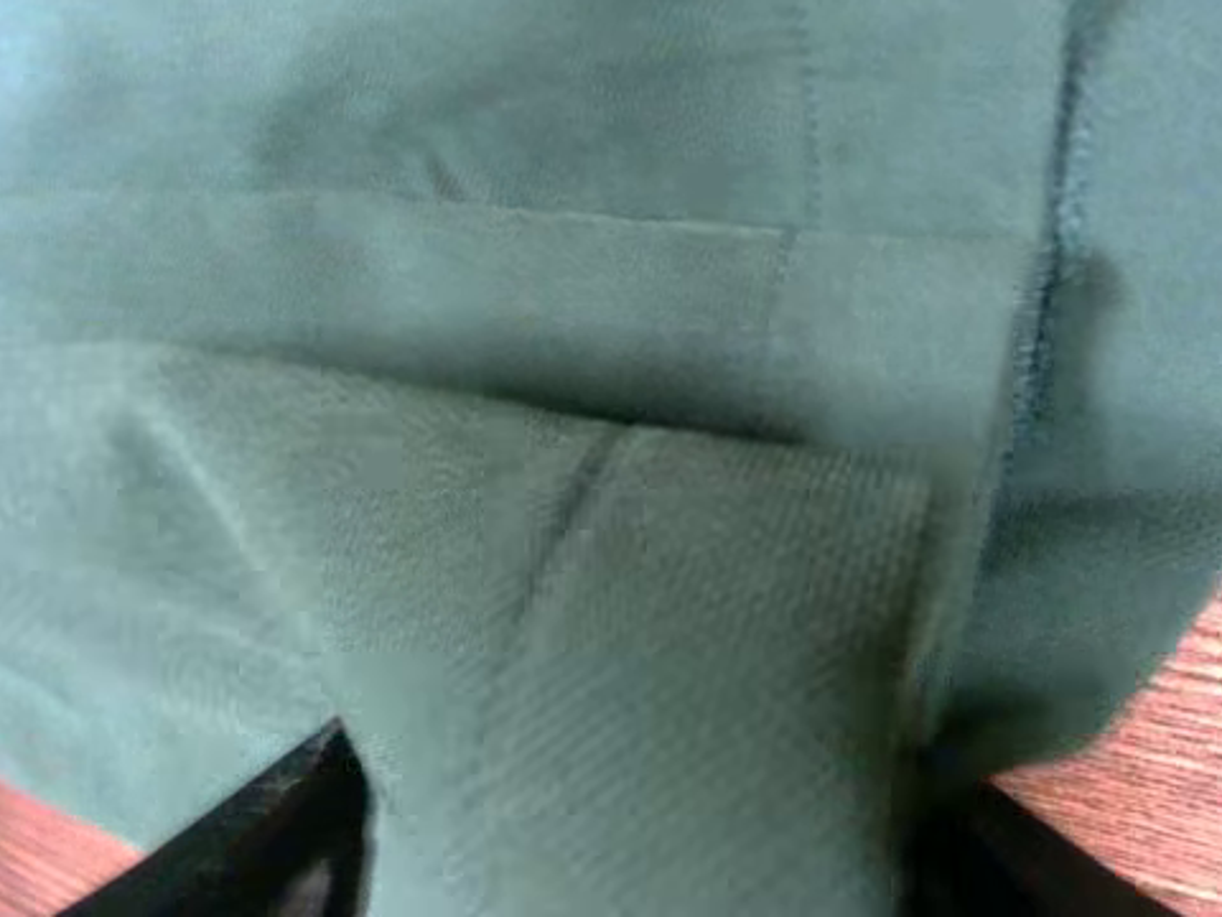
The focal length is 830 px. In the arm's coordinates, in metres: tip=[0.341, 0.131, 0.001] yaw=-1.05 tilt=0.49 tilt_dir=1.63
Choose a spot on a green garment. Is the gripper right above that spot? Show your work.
Green garment: at (609, 390)
Going straight down, the gripper lands at: (637, 759)
Error right in the picture ~ -0.009 m
Error up in the picture ~ 0.041 m
Picture right, in the arm's axes = (cos(yaw), sin(yaw)) = (cos(-1.05), sin(-1.05)) = (0.498, -0.867)
Picture up, in the arm's axes = (-sin(yaw), cos(yaw)) = (0.867, 0.498)
Move = error right * picture right + error up * picture up = -0.009 * (0.498, -0.867) + 0.041 * (0.867, 0.498) = (0.031, 0.028) m
Target = tip + move = (0.341, 0.131) + (0.031, 0.028) = (0.372, 0.159) m
Length of the move = sqrt(0.031**2 + 0.028**2) = 0.042 m
Lined up (within 0.02 m)? 0.042 >= 0.02, so no
